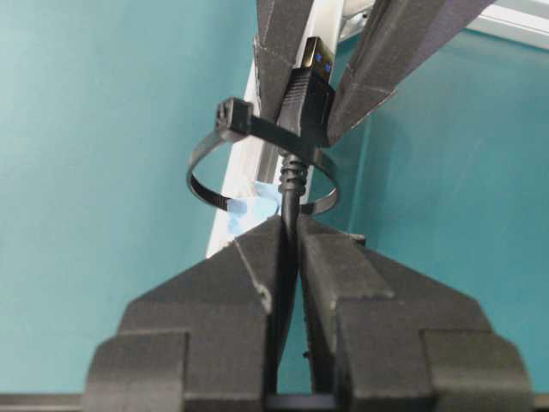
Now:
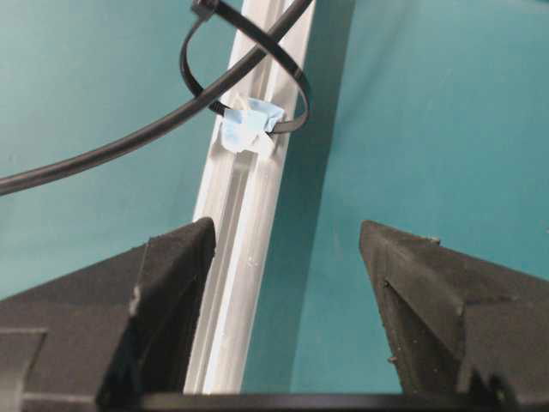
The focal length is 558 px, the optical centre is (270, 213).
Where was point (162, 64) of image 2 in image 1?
[158, 136]
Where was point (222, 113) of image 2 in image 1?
[224, 207]
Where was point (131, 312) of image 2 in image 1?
on the gripper
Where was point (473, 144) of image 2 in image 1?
[510, 227]
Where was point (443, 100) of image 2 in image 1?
[476, 176]
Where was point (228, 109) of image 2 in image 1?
[231, 200]
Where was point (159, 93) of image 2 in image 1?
[153, 170]
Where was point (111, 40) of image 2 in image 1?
[101, 109]
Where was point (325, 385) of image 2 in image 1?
out of view
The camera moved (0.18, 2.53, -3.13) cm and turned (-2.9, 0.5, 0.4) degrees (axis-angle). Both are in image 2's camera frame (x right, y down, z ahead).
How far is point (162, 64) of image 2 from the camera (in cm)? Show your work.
Same point in image 1: (158, 136)
Lens distortion: small
Without the rotation = (158, 136) rotated by (2.9, -0.5, -0.4) degrees = (151, 108)
Disparity in y = 108 − 64 = 44 px
Pixels from centre = 108 − 213 = -105 px
Depth = (focal length × move down − pixels from centre × move ahead) ÷ disparity = (558 × 2.53 − (-105) × (-3.13)) ÷ 44 = (1411.74 − 328.65) ÷ 44 = 1083.09 ÷ 44 = 24.6 cm
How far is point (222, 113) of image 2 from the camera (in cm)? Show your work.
Same point in image 1: (224, 207)
Lens distortion: small
Without the rotation = (224, 207) rotated by (2.9, -0.5, -0.4) degrees = (219, 179)
Disparity in y = 179 − 113 = 66 px
Pixels from centre = 179 − 213 = -34 px
Depth = (focal length × move down − pixels from centre × move ahead) ÷ disparity = (558 × 2.53 − (-34) × (-3.13)) ÷ 66 = (1411.74 − 106.42) ÷ 66 = 1305.32 ÷ 66 = 19.8 cm
